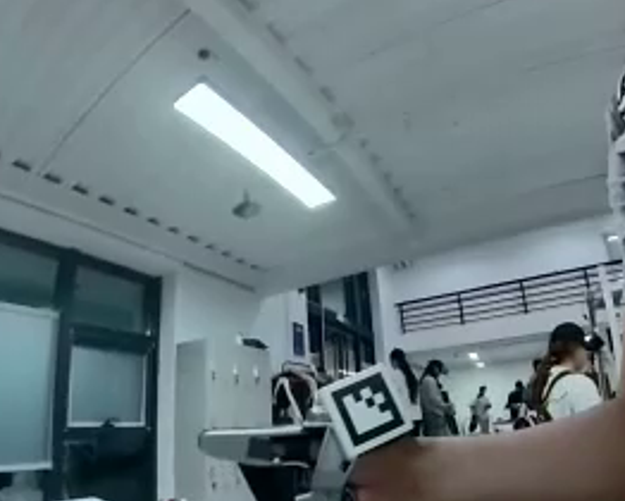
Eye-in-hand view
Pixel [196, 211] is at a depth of 308 cm.
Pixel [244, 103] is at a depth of 211 cm.
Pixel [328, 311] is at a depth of 507 cm.
